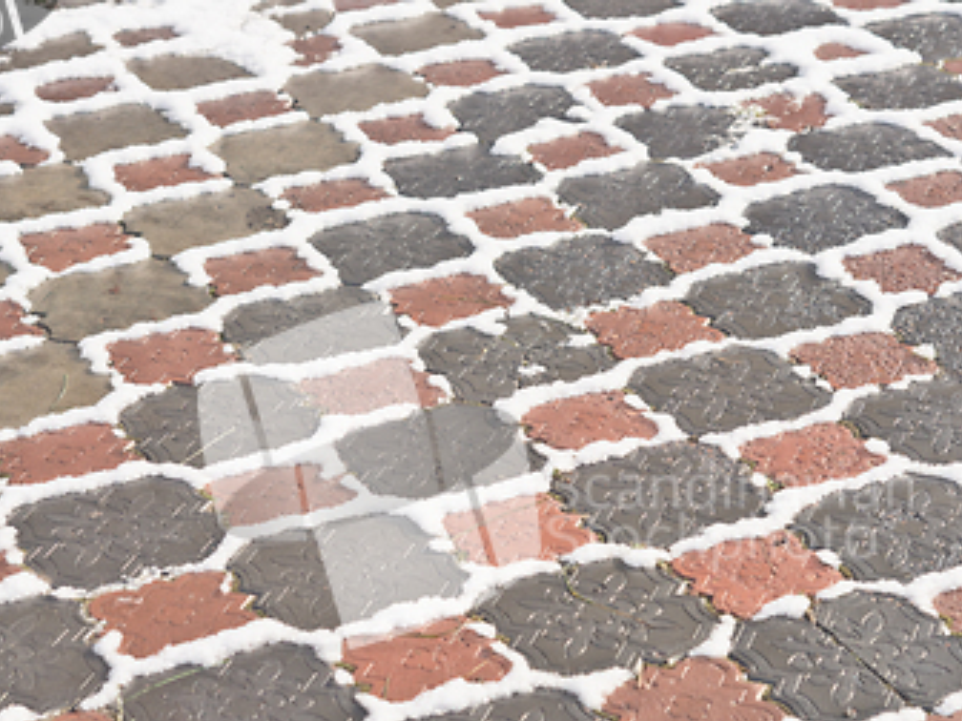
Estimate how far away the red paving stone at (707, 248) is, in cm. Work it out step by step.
Opposite edges: (658, 256), (751, 236)
Real size: about 21.6 cm
Size in pixels = sqrt((751 - 658)^2 + (256 - 236)^2) = 95 px
Focal length: about 1390 px
Distance from the camera = focal length * real size / size in pixels = 1390 * 21.6 / 95 = 316.0 cm
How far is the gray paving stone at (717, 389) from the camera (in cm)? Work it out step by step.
Opposite edges: (629, 383), (829, 399)
Real size: about 38.9 cm
Size in pixels = sqrt((829 - 629)^2 + (399 - 383)^2) = 201 px
Distance from the camera = focal length * real size / size in pixels = 1390 * 38.9 / 201 = 269.0 cm
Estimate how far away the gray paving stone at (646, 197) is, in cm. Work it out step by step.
Opposite edges: (575, 214), (709, 187)
Real size: about 32.9 cm
Size in pixels = sqrt((709 - 575)^2 + (214 - 187)^2) = 137 px
Distance from the camera = focal length * real size / size in pixels = 1390 * 32.9 / 137 = 333.8 cm
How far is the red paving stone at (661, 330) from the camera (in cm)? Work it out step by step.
Opposite edges: (586, 321), (721, 336)
Real size: about 28.0 cm
Size in pixels = sqrt((721 - 586)^2 + (336 - 321)^2) = 136 px
Distance from the camera = focal length * real size / size in pixels = 1390 * 28.0 / 136 = 286.2 cm
